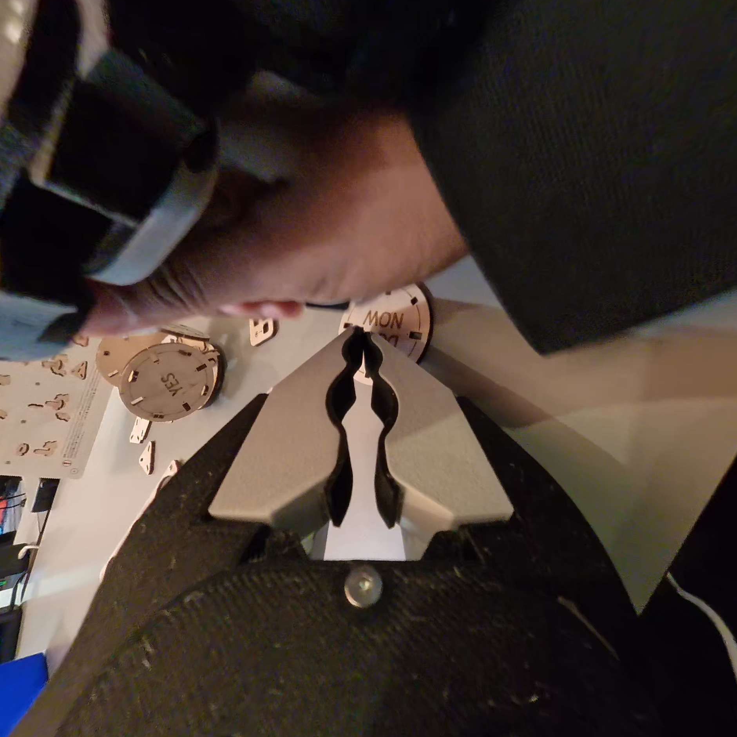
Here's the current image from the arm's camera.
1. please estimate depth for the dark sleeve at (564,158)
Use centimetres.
5.6 centimetres.
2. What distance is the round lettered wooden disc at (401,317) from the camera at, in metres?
0.145 metres, roughly.
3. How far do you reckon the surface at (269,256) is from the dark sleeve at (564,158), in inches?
2.6 inches
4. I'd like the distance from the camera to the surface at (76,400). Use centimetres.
Roughly 34.9 centimetres from the viewpoint.
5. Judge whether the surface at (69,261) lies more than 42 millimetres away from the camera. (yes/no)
yes
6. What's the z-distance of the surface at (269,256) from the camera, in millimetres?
Looks like 82 millimetres.
